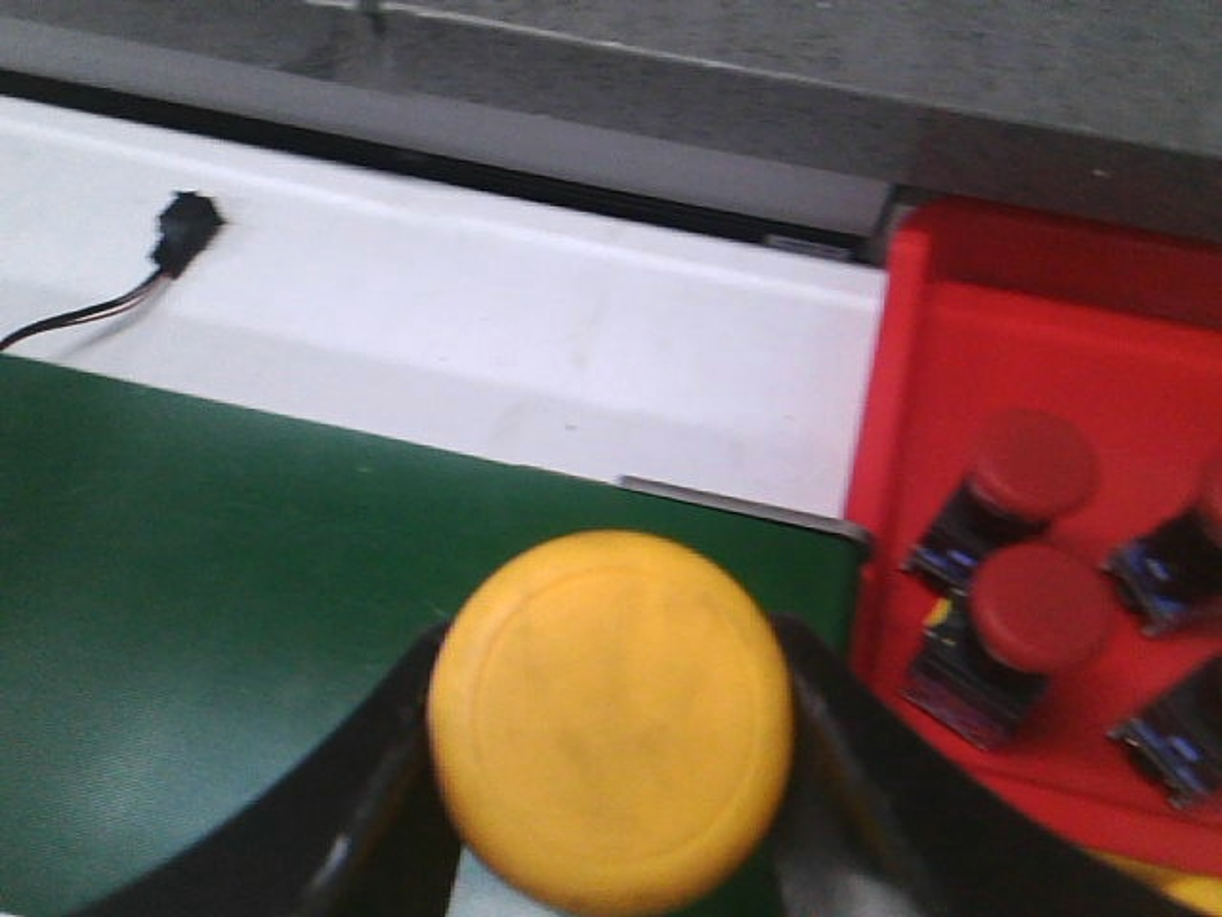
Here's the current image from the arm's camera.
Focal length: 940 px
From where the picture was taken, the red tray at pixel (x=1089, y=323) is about 16 inches away.
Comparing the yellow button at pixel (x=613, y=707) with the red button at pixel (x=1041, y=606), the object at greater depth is the red button.
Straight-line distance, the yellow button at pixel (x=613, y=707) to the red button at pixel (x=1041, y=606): 8 inches.
